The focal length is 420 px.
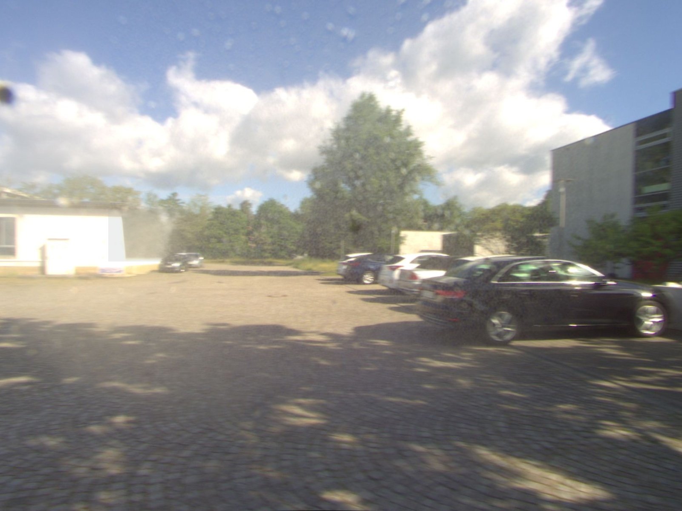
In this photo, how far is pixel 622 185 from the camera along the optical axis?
22919mm

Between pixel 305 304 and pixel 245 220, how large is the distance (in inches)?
2644

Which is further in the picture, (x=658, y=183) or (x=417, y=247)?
(x=417, y=247)

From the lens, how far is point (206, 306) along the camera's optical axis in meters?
12.5

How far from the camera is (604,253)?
15366mm

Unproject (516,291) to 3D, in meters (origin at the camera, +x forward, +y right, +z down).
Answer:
(6.99, 2.86, 0.57)

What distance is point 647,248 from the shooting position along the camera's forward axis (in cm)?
1497

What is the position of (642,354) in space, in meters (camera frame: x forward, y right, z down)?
(6.48, 4.50, 1.43)

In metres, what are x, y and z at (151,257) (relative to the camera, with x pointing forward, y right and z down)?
(32.71, -15.11, 0.18)

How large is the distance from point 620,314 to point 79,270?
85.6ft

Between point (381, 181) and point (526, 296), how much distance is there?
2289 cm

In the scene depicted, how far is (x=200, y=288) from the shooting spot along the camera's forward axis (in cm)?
1804

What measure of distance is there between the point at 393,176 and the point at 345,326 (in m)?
17.6

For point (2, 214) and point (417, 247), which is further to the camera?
point (417, 247)

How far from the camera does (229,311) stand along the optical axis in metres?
11.4

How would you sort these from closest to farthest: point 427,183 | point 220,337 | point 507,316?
point 507,316 → point 220,337 → point 427,183

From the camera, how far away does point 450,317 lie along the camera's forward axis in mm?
6979

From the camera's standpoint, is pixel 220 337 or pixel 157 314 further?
pixel 157 314

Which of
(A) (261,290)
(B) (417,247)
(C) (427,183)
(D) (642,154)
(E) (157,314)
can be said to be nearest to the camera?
(E) (157,314)

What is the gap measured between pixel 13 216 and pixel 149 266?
994 cm

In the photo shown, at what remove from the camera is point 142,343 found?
762 cm

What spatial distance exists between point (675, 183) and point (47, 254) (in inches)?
1291

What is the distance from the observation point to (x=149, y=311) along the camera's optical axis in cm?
1139
